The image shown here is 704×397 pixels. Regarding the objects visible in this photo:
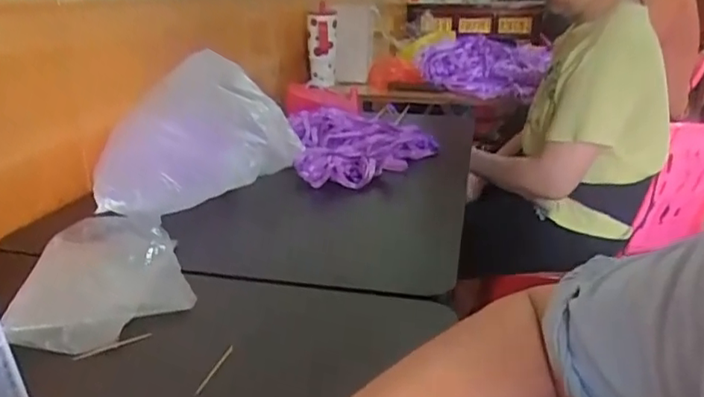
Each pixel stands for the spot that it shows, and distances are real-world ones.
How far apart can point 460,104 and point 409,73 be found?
6.11 inches

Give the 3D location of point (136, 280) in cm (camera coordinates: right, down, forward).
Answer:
(-19.8, 7.6, 54.2)

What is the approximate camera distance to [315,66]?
5.004 feet

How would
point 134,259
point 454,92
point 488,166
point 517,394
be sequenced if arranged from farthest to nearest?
point 454,92 > point 488,166 > point 134,259 > point 517,394

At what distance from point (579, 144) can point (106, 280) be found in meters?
0.87

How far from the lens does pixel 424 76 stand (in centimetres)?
157.3

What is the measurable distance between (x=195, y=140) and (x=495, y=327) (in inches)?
19.51

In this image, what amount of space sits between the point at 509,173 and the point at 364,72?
22.74 inches

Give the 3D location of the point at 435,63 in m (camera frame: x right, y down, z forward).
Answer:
(0.225, -0.366, 1.597)

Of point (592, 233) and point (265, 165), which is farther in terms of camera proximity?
point (592, 233)

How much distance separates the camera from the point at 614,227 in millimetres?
1204

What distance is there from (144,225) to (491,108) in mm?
1158

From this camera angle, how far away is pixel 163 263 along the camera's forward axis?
0.57 m

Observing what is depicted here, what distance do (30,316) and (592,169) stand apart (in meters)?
0.98

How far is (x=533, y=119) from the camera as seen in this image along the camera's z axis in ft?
4.32

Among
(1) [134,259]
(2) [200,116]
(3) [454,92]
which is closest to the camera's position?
(1) [134,259]

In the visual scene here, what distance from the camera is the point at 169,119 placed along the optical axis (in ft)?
2.33

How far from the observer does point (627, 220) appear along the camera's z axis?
1.21 metres

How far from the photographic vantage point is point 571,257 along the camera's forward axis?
1214mm

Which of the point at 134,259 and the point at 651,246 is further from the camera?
the point at 651,246

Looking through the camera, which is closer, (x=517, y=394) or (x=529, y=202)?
(x=517, y=394)

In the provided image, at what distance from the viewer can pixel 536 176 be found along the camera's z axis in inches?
44.22

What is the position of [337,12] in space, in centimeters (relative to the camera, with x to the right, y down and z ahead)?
(-3.4, -43.5, 138.1)
